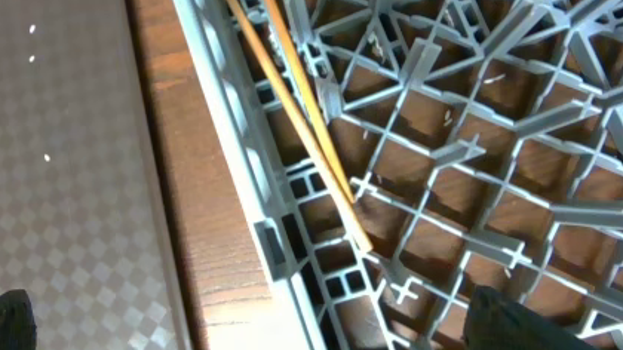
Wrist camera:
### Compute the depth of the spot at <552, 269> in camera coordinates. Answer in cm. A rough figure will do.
32

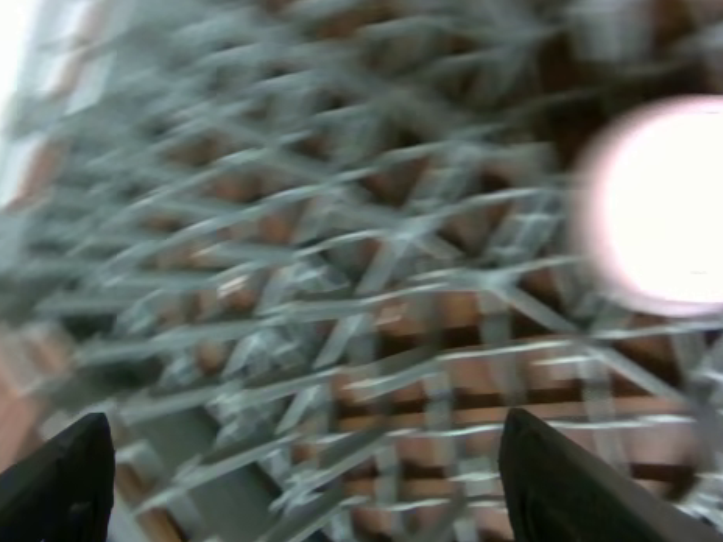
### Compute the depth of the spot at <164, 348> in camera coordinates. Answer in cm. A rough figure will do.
37

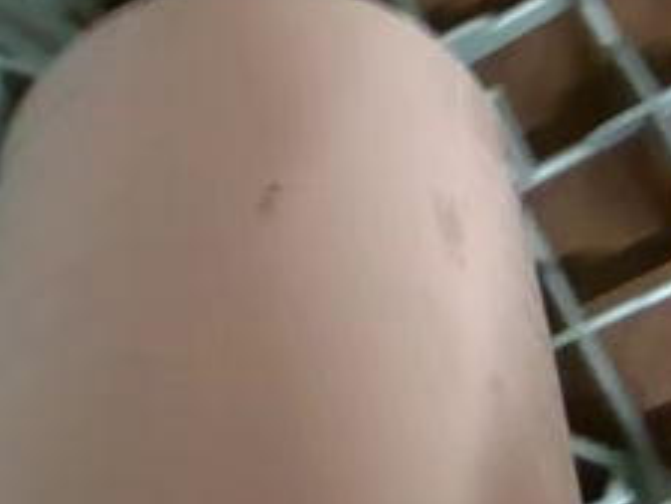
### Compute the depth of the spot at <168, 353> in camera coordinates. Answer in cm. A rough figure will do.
8

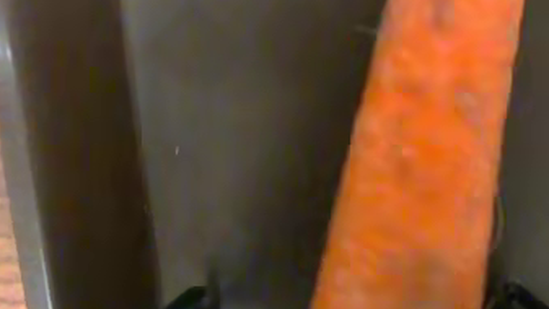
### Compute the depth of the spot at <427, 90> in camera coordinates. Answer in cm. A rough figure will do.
7

